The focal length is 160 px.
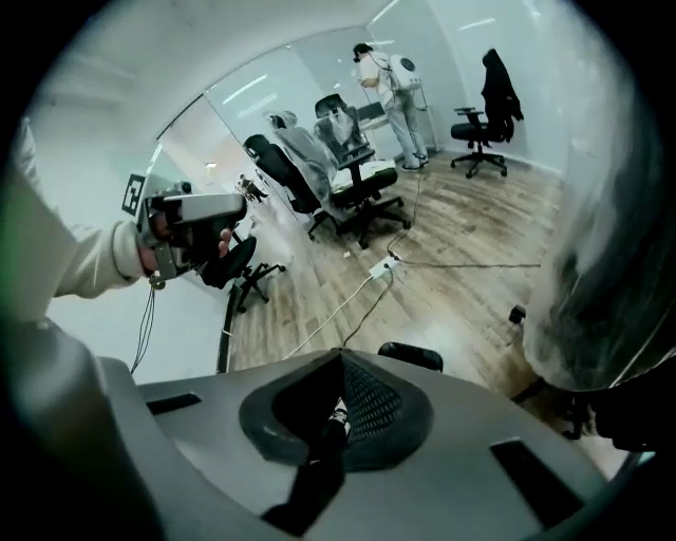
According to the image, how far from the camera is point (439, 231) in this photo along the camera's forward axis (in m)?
1.014

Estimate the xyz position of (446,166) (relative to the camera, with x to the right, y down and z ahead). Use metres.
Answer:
(1.279, -1.296, 1.543)

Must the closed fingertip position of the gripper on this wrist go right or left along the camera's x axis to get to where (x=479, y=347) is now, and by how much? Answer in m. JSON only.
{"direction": "right", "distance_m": 0.603}

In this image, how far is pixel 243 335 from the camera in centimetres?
128.1

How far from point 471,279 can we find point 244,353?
1.693 metres

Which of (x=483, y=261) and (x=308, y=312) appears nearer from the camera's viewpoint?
(x=483, y=261)

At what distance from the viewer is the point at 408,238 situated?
1116 millimetres

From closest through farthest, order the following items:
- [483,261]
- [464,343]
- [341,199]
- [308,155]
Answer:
[464,343]
[483,261]
[308,155]
[341,199]

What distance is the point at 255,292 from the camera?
163.9cm

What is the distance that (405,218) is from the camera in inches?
50.14

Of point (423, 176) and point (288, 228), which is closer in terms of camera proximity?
point (423, 176)

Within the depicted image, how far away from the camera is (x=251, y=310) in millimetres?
1454

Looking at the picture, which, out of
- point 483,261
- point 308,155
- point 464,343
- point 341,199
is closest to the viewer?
point 464,343

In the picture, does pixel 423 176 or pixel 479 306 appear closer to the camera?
pixel 479 306

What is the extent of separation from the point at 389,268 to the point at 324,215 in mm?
1070

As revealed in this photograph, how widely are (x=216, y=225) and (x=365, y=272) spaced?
3.265 ft

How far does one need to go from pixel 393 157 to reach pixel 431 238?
2199mm

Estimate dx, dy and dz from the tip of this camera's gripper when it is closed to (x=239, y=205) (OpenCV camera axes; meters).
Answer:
(-0.115, -0.133, 0.057)

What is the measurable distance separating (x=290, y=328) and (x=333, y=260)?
2.097ft

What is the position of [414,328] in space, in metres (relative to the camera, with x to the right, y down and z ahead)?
(0.360, 0.277, 0.728)

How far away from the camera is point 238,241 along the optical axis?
144.4 centimetres

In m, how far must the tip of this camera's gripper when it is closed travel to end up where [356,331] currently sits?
0.808

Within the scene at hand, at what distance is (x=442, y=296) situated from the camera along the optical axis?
0.754 meters

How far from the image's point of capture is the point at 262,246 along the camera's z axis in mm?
2403

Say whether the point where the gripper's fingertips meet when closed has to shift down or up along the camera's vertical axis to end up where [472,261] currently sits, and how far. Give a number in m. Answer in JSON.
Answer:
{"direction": "up", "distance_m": 0.115}

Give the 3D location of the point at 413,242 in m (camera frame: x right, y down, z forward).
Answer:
(0.509, -0.211, 1.071)

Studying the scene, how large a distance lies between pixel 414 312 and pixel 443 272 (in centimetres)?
29.7
